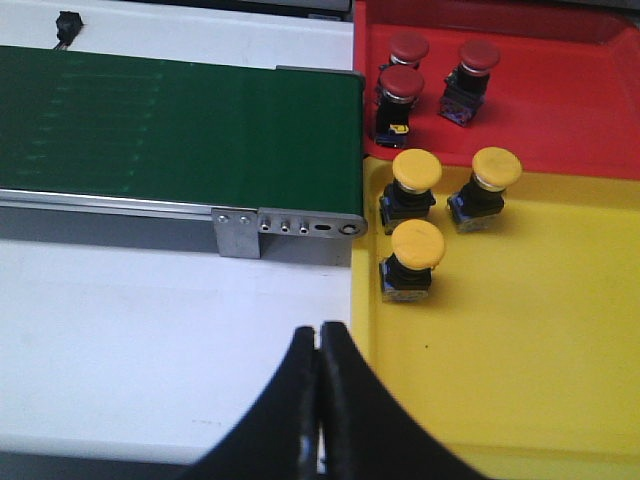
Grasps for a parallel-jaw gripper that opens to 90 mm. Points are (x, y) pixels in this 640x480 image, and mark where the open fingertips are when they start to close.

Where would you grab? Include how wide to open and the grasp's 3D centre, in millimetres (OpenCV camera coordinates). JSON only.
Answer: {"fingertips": [[450, 172], [519, 205]], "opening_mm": 59, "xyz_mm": [137, -33, 405]}

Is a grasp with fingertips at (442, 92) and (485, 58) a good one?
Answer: Yes

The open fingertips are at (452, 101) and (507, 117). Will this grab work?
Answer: No

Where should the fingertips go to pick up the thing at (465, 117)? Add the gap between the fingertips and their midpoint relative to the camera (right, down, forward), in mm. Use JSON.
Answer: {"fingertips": [[440, 69], [500, 87]], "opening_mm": 59, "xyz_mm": [146, -143, 474]}

